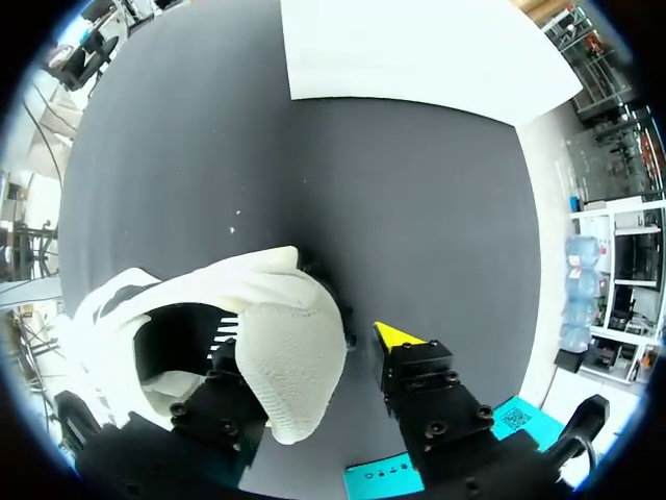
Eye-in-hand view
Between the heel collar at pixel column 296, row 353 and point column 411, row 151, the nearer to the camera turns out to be the heel collar at pixel column 296, row 353.
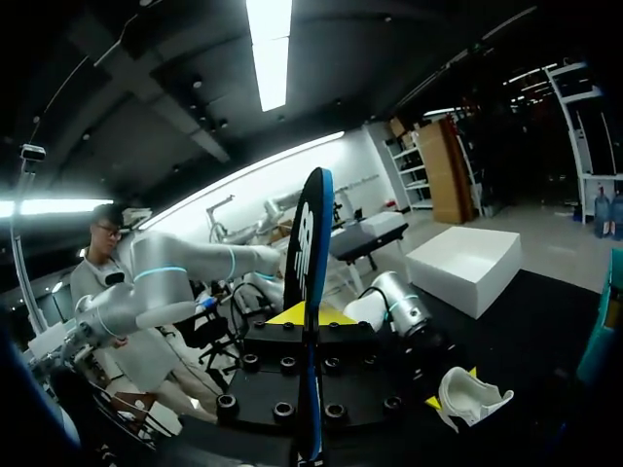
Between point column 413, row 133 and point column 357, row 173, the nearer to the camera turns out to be point column 413, row 133.
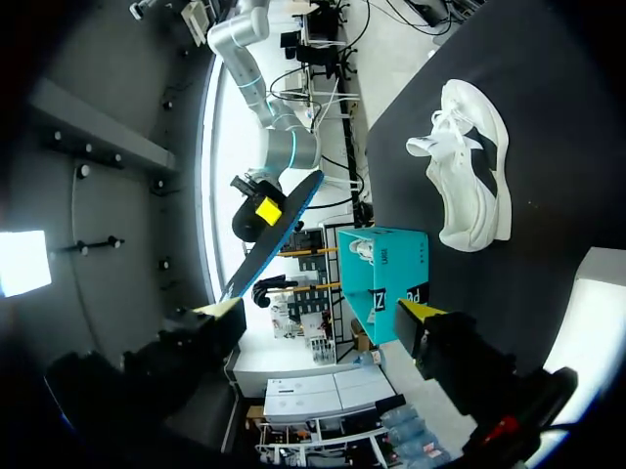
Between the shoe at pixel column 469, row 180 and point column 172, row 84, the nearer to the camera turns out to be the shoe at pixel column 469, row 180.
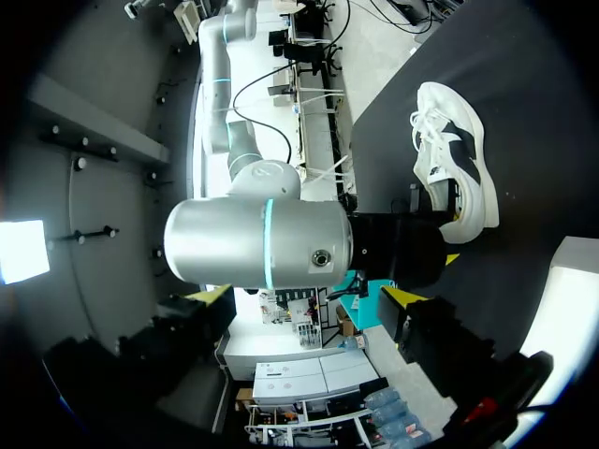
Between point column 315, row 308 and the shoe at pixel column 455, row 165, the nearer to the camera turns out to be the shoe at pixel column 455, row 165.
